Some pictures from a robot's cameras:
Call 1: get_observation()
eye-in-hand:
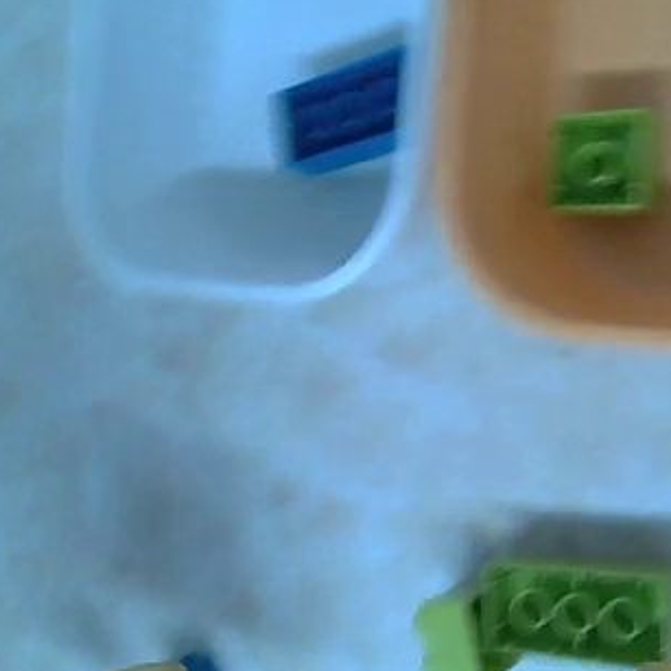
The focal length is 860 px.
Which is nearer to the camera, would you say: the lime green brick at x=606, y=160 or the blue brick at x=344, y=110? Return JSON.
{"result": "lime green brick"}
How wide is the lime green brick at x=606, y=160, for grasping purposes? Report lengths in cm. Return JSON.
{"result_cm": 3.4}
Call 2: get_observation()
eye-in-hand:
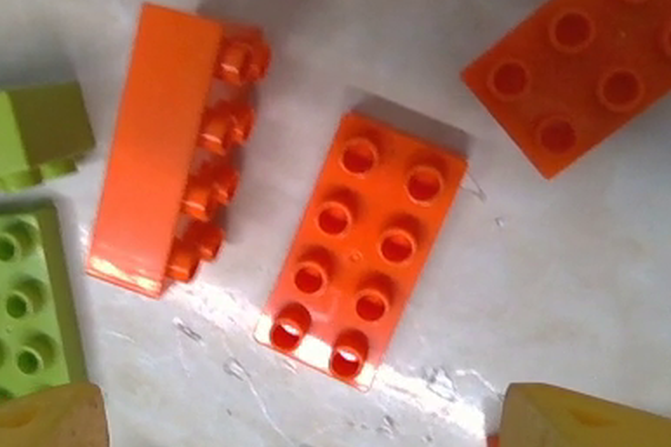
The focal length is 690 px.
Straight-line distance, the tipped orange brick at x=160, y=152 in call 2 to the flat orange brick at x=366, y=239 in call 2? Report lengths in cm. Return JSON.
{"result_cm": 5.3}
